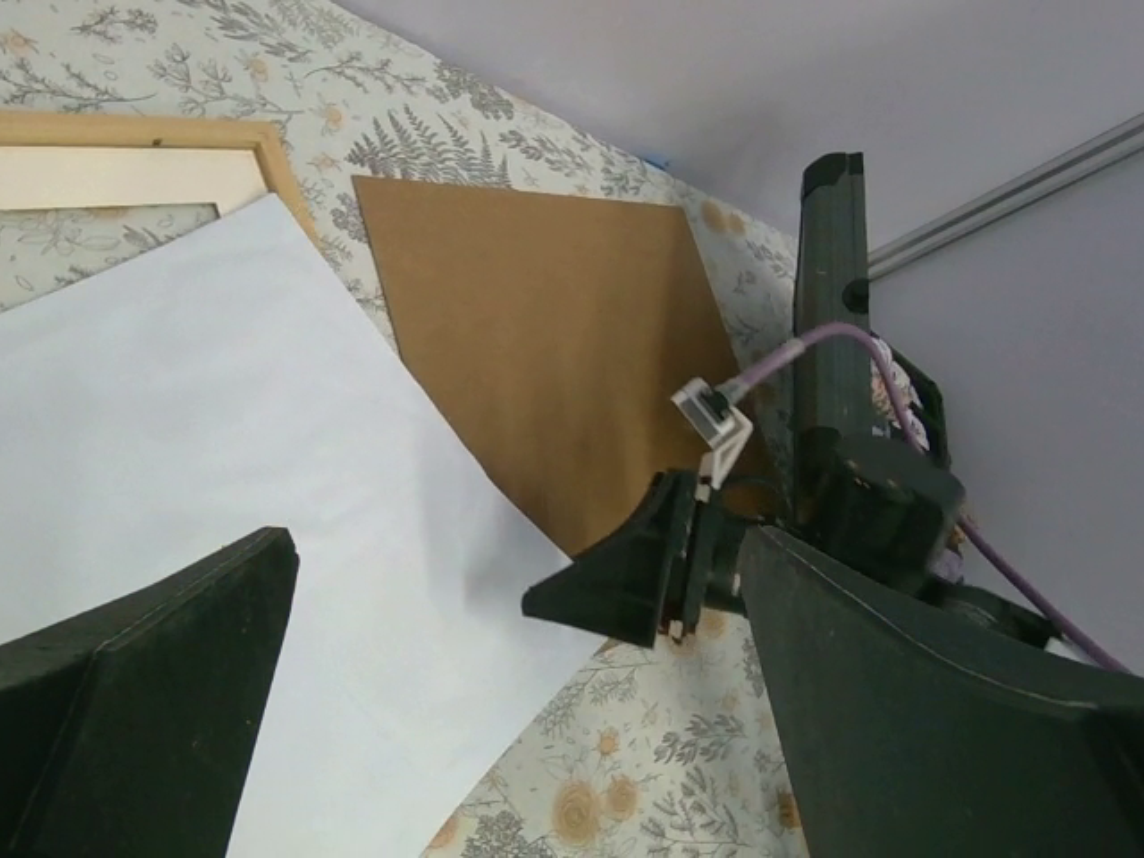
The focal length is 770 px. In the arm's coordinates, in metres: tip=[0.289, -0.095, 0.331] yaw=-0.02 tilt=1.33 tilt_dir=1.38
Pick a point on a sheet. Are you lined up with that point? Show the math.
Sheet: pixel (204, 410)
Spot straight below the gripper: (153, 673)
Gap right in the picture ≈ 0.000 m
Gap up in the picture ≈ 0.146 m
Picture right, in the arm's axes = (cos(yaw), sin(yaw)) = (cos(-0.02), sin(-0.02)) = (1.000, -0.020)
Picture up, in the arm's axes = (-sin(yaw), cos(yaw)) = (0.020, 1.000)
Move = gap right × picture right + gap up × picture up = 0.000 × (1.000, -0.020) + 0.146 × (0.020, 1.000) = (0.003, 0.146) m
Target = tip + move = (0.289, -0.095) + (0.003, 0.146) = (0.292, 0.051) m
Distance to move = √(0.003² + 0.146²) = 0.146 m
Lined up (within 0.02 m)? 0.146 ≥ 0.02, so no
